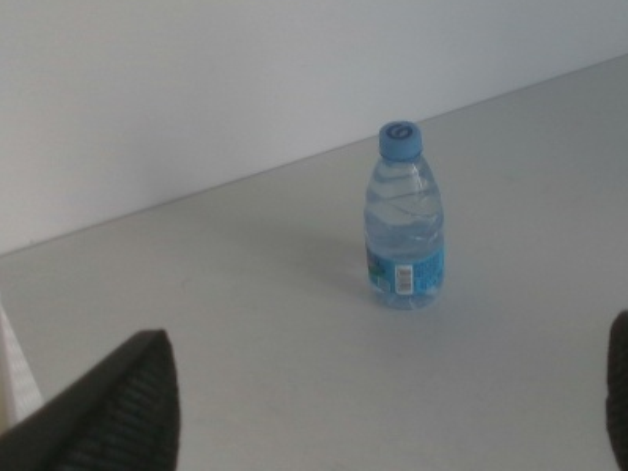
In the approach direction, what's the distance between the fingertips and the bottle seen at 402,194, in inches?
15.4 in
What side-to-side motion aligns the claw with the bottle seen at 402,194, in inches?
right 0.6 in
